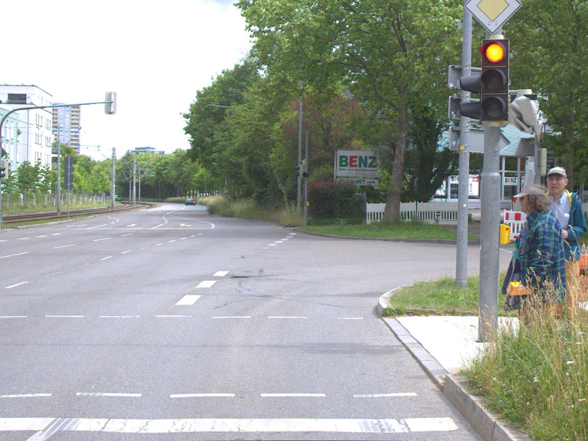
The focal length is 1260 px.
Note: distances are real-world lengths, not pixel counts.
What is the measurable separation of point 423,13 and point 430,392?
3589 centimetres

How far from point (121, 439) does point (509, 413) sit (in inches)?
98.2

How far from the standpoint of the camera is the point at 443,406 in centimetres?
948

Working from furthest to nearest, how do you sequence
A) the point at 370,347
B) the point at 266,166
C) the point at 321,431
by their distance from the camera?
1. the point at 266,166
2. the point at 370,347
3. the point at 321,431

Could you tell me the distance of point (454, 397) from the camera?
9604 millimetres

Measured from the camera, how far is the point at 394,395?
32.6ft

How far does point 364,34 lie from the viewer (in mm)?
49136

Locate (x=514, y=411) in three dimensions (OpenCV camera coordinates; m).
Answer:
(1.40, 1.20, 8.00)

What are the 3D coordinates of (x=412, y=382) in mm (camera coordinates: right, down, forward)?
(1015, 1379, 10784)

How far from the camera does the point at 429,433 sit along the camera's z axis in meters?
8.38

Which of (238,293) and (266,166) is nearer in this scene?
(238,293)

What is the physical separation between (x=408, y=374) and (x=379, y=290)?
962cm

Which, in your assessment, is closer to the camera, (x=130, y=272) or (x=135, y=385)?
(x=135, y=385)

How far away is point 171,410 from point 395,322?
6.58 m

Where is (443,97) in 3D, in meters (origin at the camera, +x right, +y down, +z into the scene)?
(5.65, -4.64, 47.63)

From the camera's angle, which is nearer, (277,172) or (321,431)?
(321,431)

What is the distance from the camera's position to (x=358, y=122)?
178 feet

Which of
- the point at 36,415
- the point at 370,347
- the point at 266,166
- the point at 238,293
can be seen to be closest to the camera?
the point at 36,415

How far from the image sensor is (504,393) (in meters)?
8.22

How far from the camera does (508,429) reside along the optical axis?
25.0ft

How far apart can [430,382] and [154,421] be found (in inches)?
110

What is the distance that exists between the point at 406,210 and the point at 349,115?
512 inches

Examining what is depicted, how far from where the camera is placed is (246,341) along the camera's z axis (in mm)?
13632
